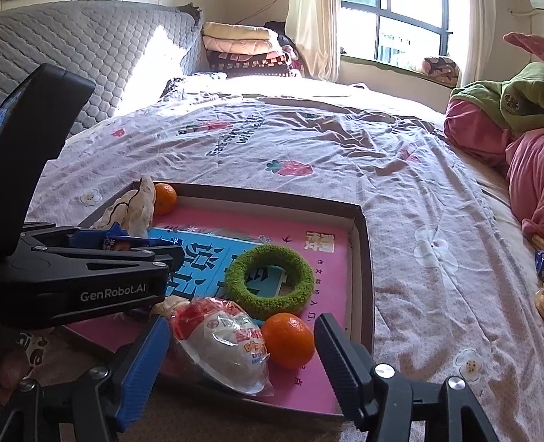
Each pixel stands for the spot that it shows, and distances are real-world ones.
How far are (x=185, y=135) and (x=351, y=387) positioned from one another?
1.925 feet

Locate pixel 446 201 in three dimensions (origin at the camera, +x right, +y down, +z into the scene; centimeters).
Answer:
(29.4, -4.1, 37.9)

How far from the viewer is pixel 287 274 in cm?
23.5

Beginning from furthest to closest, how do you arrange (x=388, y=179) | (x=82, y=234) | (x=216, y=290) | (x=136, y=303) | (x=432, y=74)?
(x=432, y=74), (x=388, y=179), (x=216, y=290), (x=82, y=234), (x=136, y=303)

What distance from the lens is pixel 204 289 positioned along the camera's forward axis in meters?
0.22

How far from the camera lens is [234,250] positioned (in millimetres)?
265

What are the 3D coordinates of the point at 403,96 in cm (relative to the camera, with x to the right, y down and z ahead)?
(138.2, -130.9, 232.1)

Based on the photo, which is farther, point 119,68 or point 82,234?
point 119,68

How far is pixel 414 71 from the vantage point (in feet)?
7.08

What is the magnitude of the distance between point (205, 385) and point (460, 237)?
14.13 inches

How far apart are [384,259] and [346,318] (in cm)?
9.9

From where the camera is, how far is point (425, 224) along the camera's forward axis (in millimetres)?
321

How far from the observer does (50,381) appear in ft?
0.41

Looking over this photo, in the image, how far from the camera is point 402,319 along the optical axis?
200 millimetres

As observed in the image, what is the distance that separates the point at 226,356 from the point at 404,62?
3.55 meters

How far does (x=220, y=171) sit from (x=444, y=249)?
348mm

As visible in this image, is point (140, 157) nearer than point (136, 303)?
No

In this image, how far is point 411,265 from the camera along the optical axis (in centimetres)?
25.7

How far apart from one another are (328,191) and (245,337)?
0.29 meters

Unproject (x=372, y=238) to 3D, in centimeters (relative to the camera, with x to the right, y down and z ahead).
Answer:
(11.6, 1.8, 29.3)

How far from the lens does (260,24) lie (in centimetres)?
211.2

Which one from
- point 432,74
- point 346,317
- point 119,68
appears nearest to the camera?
point 346,317

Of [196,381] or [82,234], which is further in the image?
[82,234]
